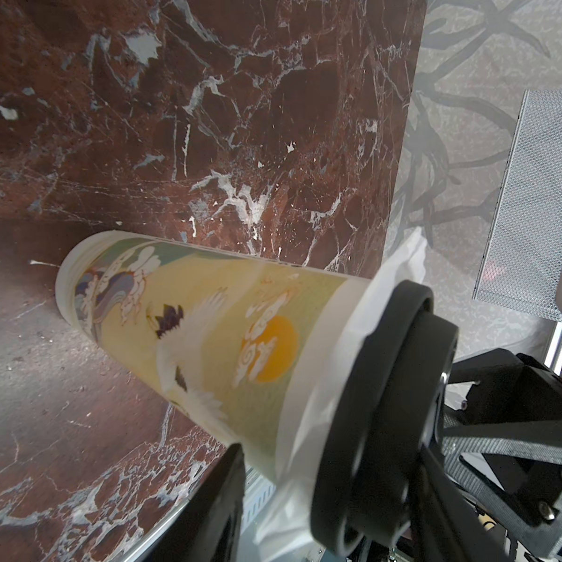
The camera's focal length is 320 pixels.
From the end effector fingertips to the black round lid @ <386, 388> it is 32 mm.
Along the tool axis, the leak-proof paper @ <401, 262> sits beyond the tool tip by 35 mm.
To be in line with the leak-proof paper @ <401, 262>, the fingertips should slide 28 mm right.
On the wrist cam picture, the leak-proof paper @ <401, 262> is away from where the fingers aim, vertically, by 45 mm up.
